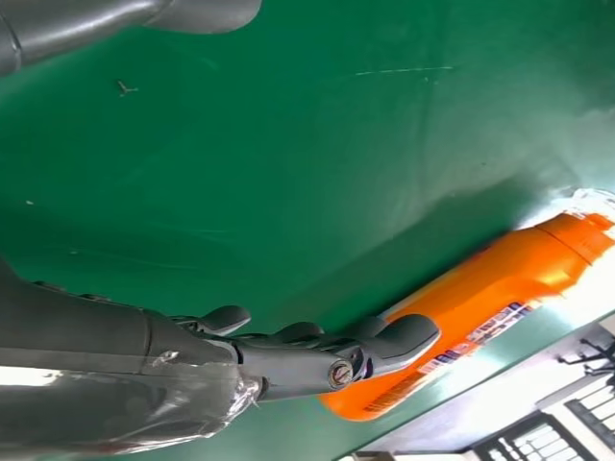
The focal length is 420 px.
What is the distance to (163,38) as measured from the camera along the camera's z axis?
0.13 m

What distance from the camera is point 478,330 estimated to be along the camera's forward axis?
0.925ft

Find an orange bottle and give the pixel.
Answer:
(484, 292)

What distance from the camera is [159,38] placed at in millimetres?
132

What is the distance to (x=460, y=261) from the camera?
304 millimetres
